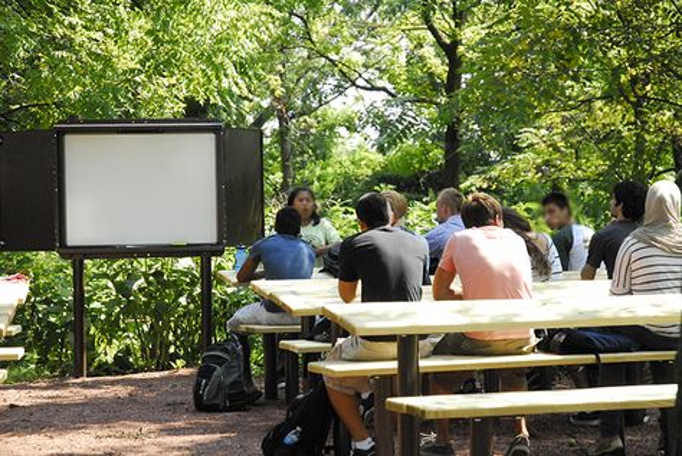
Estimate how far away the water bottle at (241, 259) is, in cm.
1246.1
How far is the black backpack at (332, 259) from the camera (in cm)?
1096.9
